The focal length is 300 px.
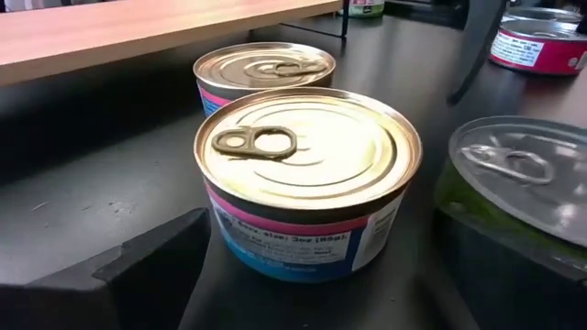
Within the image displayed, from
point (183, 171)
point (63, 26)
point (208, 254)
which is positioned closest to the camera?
point (208, 254)

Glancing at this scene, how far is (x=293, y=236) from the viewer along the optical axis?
92mm

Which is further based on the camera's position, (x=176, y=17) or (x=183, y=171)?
(x=176, y=17)

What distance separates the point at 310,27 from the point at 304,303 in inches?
16.76

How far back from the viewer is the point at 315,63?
183 mm

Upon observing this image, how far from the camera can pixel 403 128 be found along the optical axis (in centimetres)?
11.3

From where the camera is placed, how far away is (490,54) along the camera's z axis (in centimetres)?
32.3

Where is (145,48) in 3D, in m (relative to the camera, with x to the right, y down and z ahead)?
(-0.121, -0.096, 0.237)

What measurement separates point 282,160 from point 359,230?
0.03 meters

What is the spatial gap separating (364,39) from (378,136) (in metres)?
0.32

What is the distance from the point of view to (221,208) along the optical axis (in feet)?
0.33

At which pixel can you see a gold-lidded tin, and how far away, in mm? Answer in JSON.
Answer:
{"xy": [307, 174], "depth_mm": 95}

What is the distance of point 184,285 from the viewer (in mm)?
87

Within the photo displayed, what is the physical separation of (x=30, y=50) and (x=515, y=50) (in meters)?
0.42

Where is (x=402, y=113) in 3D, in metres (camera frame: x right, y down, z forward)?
(0.081, -0.042, 0.227)

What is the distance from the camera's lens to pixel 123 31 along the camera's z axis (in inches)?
9.80

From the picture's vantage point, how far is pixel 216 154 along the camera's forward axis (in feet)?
0.34

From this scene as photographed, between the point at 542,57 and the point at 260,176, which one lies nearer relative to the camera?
the point at 260,176
